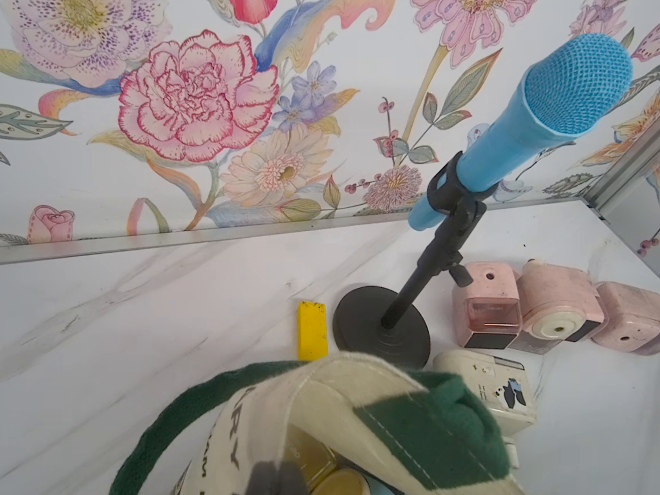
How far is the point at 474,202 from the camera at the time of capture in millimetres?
330

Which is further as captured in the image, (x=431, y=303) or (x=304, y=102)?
(x=431, y=303)

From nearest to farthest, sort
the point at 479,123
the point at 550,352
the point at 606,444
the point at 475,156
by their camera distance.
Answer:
the point at 475,156 → the point at 606,444 → the point at 550,352 → the point at 479,123

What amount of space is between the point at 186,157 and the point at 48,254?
0.624ft

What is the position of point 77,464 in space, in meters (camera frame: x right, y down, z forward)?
(-0.203, 0.164, 0.281)

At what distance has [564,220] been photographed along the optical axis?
714mm

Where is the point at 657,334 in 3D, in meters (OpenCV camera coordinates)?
(0.389, 0.101, 0.520)

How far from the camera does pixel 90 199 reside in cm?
39.5

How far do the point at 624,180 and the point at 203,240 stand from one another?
2.460ft

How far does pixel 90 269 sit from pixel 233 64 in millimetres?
250

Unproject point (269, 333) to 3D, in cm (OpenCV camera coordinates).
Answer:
(-6.7, 8.7, 40.9)

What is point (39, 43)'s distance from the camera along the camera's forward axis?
286 millimetres

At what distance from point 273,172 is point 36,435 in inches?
13.43

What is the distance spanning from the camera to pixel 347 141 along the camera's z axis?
483mm

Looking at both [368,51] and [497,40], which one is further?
[497,40]

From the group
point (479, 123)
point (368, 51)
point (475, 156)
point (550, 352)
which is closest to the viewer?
point (475, 156)

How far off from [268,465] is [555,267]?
1.586 ft

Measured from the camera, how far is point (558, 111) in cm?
24.3

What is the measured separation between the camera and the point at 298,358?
0.391 meters

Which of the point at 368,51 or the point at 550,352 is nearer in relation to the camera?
the point at 368,51

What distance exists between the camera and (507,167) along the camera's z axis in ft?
0.991

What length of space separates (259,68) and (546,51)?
352mm

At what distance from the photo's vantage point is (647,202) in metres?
0.763
